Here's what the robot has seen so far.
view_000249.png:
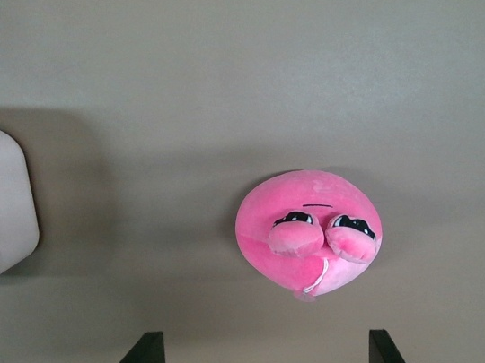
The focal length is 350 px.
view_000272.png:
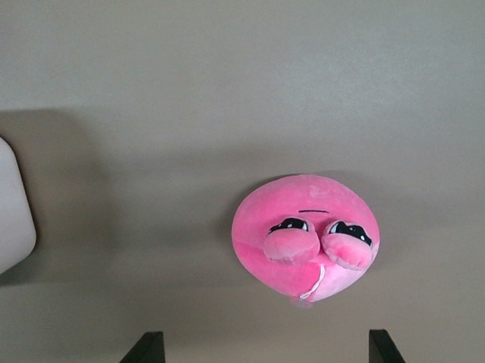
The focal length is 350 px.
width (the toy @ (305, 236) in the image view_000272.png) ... 16.1 cm
